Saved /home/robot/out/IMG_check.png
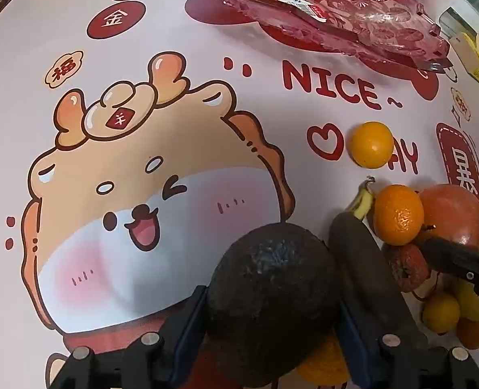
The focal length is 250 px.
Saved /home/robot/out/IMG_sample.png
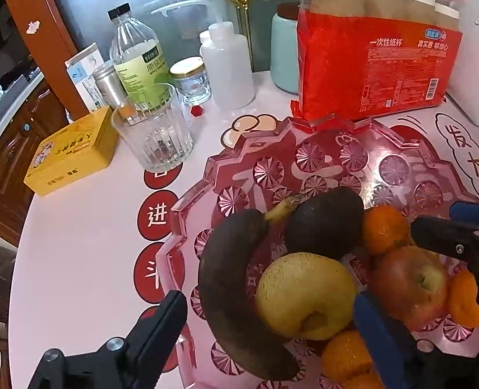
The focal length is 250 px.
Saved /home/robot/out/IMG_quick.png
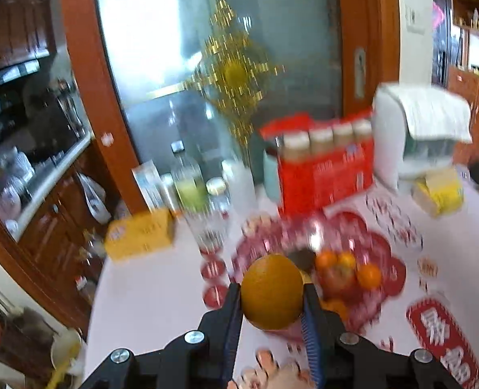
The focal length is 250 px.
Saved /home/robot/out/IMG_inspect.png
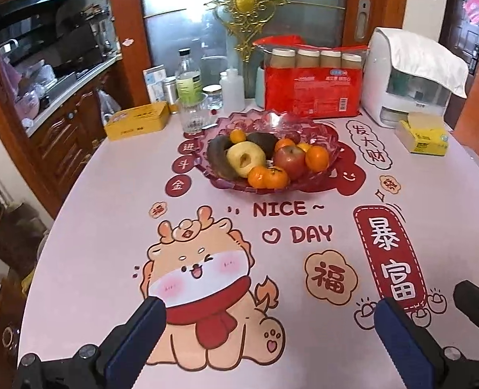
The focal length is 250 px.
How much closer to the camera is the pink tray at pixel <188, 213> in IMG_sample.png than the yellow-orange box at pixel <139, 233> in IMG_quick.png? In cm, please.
38.7 centimetres
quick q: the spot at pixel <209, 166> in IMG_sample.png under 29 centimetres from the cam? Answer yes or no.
Yes
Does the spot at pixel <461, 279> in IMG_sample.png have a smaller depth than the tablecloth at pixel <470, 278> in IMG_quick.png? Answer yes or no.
Yes
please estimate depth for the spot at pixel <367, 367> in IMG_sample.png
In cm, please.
Approx. 11.4 centimetres
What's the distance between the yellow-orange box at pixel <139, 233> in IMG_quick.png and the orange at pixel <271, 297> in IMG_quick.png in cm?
Approx. 54.1 centimetres
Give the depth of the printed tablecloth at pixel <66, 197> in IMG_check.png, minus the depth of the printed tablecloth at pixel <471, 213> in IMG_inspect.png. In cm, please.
-25.6 centimetres
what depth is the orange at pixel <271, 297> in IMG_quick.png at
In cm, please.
Approx. 9.9 centimetres
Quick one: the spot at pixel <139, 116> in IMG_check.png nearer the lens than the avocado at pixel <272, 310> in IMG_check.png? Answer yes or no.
No
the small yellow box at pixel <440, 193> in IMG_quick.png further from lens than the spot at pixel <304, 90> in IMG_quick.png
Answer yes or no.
No
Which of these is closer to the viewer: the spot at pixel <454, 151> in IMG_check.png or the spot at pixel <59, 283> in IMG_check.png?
The spot at pixel <59, 283> in IMG_check.png
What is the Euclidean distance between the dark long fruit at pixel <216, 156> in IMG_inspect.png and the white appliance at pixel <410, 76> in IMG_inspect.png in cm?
Approx. 54.6 centimetres
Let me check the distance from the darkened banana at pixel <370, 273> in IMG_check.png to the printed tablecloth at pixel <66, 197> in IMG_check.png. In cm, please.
Approx. 17.4 centimetres
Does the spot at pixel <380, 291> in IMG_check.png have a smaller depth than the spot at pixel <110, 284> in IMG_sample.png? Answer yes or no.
Yes
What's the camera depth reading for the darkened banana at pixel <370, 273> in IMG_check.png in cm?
Approx. 10.5 centimetres
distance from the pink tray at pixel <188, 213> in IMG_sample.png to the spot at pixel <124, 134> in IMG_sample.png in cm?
Approx. 13.8 centimetres
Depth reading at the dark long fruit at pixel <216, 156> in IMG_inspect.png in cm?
Approx. 44.0 centimetres
